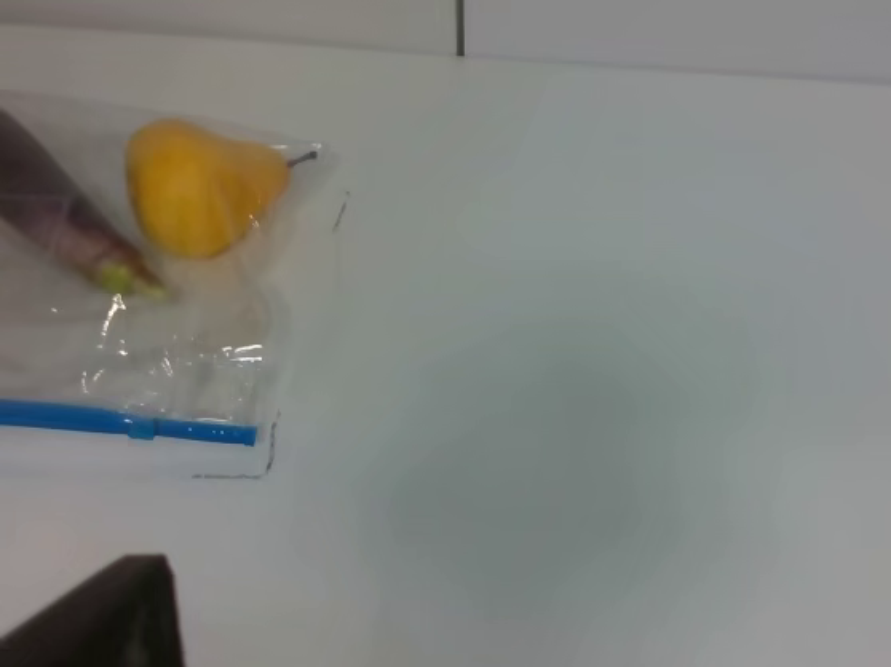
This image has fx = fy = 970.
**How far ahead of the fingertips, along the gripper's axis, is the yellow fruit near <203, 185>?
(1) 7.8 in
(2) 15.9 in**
2

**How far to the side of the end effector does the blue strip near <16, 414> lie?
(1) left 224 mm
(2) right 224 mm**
1

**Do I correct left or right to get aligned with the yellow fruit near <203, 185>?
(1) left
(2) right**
1

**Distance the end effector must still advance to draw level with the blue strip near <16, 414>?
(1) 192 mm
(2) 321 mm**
2

